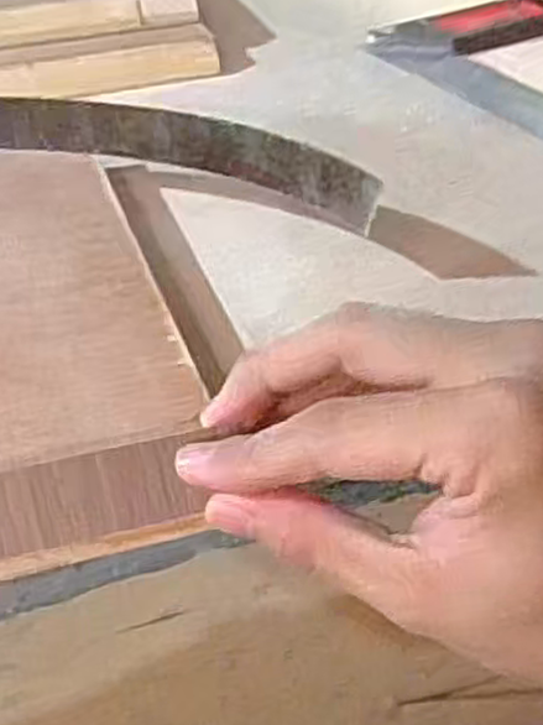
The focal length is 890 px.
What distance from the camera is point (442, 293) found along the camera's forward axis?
1.133 feet

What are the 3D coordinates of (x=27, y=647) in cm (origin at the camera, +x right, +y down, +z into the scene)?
(-17.5, 20.4, 60.5)

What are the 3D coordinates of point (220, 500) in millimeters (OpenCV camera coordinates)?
(-14, 37, 234)

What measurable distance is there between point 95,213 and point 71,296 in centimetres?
5.9

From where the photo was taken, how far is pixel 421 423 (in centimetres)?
19.7

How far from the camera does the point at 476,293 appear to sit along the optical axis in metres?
0.344

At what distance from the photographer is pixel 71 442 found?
25.0cm

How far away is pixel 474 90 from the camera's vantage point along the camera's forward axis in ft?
1.628

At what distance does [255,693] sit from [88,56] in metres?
0.527

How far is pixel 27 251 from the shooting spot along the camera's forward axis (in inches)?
13.47

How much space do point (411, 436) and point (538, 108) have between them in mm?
321

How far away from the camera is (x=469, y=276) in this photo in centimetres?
35.5

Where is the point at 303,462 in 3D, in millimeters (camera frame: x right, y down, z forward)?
(8, 25, 212)

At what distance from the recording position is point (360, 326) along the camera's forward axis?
225 millimetres

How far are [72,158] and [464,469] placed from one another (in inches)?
10.79

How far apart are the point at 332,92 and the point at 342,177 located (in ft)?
0.609

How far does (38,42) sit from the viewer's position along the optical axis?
1.696 ft
